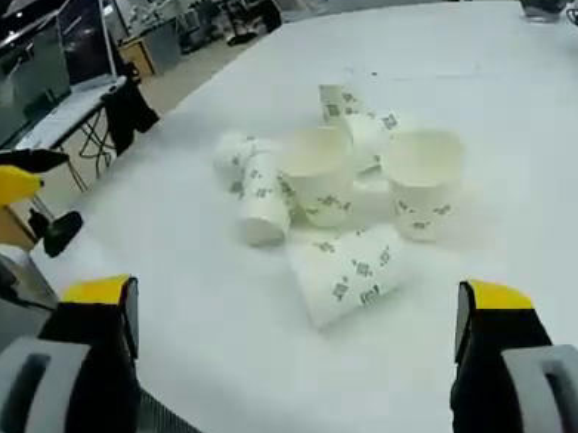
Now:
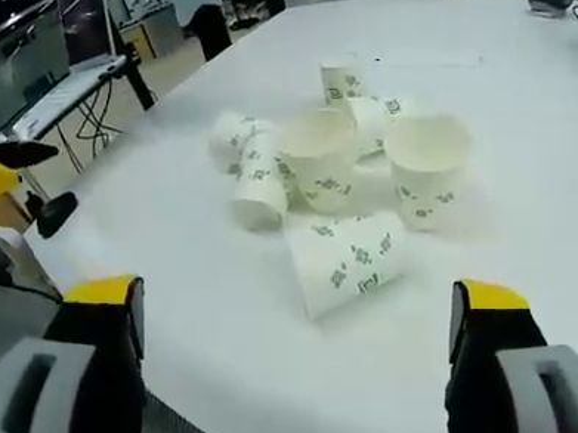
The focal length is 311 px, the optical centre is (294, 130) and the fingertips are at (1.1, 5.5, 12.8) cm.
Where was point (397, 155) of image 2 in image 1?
[394, 171]
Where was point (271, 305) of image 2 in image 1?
[274, 317]
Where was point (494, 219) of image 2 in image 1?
[491, 227]
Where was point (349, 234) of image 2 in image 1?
[349, 248]
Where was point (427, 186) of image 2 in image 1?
[425, 200]
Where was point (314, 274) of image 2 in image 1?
[316, 287]
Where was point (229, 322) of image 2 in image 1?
[235, 335]
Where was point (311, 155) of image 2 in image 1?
[310, 174]
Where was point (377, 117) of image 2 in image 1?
[374, 133]
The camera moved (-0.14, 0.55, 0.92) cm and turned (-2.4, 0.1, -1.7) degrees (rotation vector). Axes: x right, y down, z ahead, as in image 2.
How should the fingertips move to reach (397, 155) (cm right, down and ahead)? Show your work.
In image 1: (394, 171)
Lens distortion: small
With the camera's turn undone = (394, 171) rotated by (2.4, -0.1, 1.7) degrees = (392, 161)
Parallax in y = 161 - 155 = 6 px, too small to triangulate
Estimated depth ≈ 23.0 cm
Right of the camera ≈ 8.0 cm
Down from the camera ≈ 1.9 cm
Offset = (right, down, depth) - fingertips = (8.0, 1.9, 23.0) - (1.1, 5.5, 12.8) = (6.9, -3.6, 10.2) cm
Between the fingers? no
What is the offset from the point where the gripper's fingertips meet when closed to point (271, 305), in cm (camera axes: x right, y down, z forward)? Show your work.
In image 1: (274, 317)
Lens distortion: too large to triangulate
Estimated depth ≈ 23.4 cm
Right of the camera ≈ -2.0 cm
Down from the camera ≈ 14.9 cm
Offset = (right, down, depth) - fingertips = (-2.0, 14.9, 23.4) - (1.1, 5.5, 12.8) = (-3.1, 9.4, 10.6) cm
Between the fingers? no
